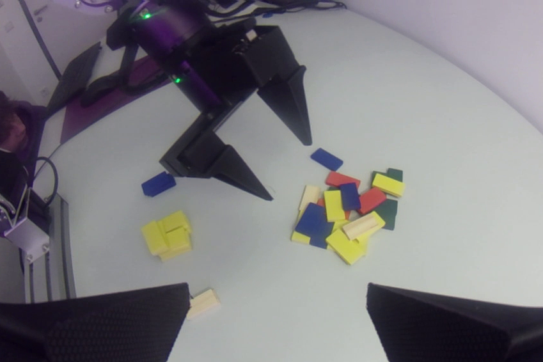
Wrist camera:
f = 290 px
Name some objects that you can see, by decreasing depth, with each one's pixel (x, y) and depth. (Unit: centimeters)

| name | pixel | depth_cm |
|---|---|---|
| blue block | [322, 157] | 40.4 |
| blue block | [163, 181] | 39.6 |
| red block | [335, 179] | 37.9 |
| yellow block | [311, 194] | 37.1 |
| yellow block | [391, 186] | 35.8 |
| red block | [370, 199] | 35.1 |
| blue block | [350, 199] | 34.8 |
| dark green block | [387, 210] | 34.7 |
| yellow block | [177, 219] | 34.6 |
| yellow block | [335, 212] | 34.5 |
| blue block | [313, 221] | 34.5 |
| yellow block | [374, 223] | 32.7 |
| yellow block | [155, 240] | 31.8 |
| yellow block | [350, 251] | 31.7 |
| yellow block | [208, 299] | 30.4 |

